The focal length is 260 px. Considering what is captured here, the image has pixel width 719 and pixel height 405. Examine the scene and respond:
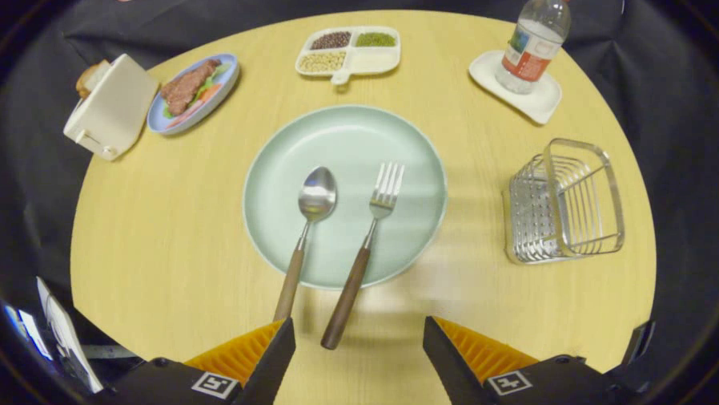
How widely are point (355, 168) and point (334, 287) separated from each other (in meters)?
0.14

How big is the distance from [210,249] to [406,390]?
281 millimetres

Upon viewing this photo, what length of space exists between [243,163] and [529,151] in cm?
35.1

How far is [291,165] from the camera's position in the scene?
27.6 centimetres

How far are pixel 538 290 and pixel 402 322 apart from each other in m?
0.15

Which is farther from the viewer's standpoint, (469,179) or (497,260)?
(469,179)

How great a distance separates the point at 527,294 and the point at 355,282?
0.570 ft

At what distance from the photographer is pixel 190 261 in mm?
265

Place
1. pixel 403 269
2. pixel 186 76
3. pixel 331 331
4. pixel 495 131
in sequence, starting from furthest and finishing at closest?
pixel 186 76 > pixel 495 131 > pixel 403 269 > pixel 331 331

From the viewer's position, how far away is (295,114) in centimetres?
31.6

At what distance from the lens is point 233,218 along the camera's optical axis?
0.28 m

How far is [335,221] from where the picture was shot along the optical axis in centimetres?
25.4

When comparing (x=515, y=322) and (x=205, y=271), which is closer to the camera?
(x=515, y=322)

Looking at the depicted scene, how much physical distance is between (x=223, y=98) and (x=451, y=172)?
349 mm

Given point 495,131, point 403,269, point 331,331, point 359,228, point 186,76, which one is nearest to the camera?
point 331,331

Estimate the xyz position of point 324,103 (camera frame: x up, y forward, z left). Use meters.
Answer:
(0.149, 0.316, 0.046)

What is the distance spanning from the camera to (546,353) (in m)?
0.17

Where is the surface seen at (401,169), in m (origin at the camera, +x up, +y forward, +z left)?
(0.039, 0.261, -0.043)

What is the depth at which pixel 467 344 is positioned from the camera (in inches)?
3.89

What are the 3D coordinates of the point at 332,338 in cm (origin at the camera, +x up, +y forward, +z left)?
(-12.5, 18.0, 2.2)

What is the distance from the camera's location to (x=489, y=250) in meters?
0.23

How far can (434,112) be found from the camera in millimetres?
290

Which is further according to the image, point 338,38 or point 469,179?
point 338,38
